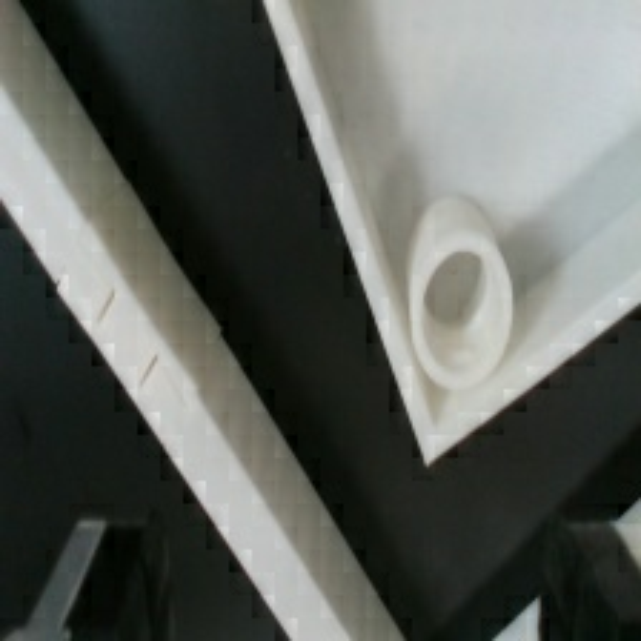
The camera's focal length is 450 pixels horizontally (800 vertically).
### From where this photo was taken, how far away is point (485, 467)? Answer in inches. Number only.
7.6

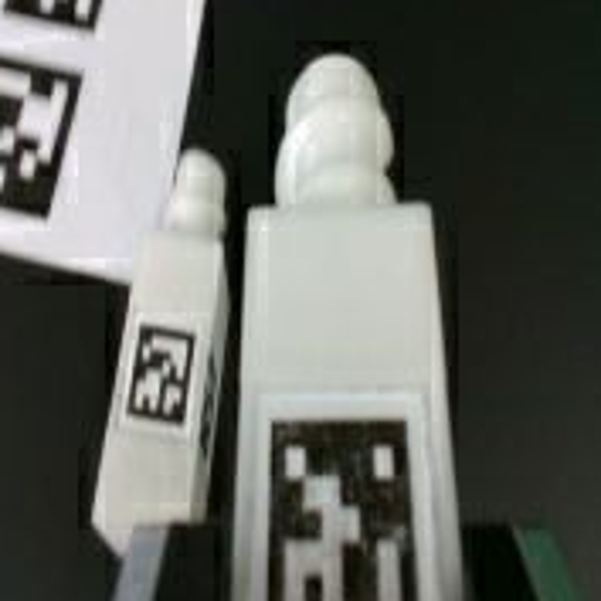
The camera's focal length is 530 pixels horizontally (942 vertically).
### From where this photo was taken, how far away is point (69, 293)? Answer in inches. Number only.
8.6

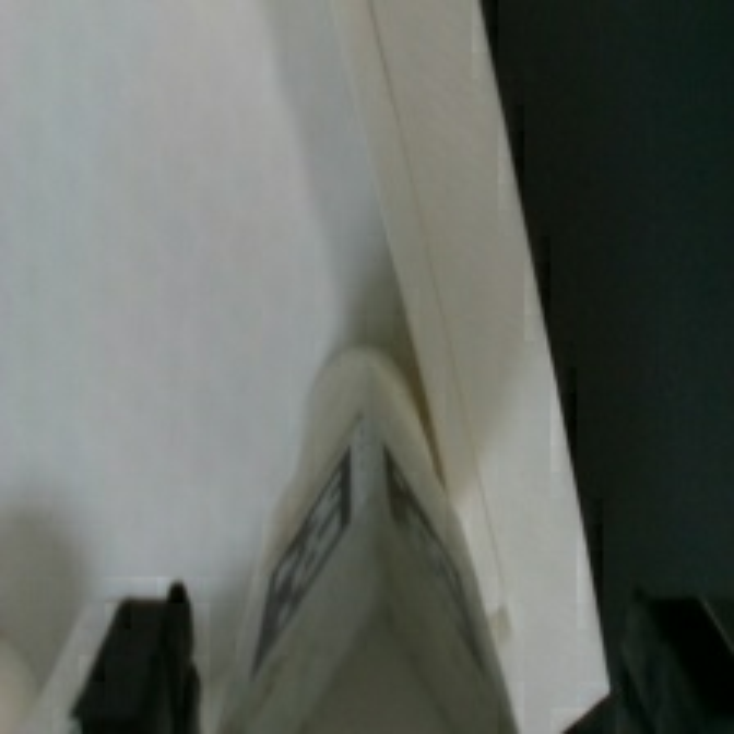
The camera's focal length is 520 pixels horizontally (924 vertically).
### From where this photo was taken, how far away is point (594, 424)? Answer in inches. Number only.
5.8

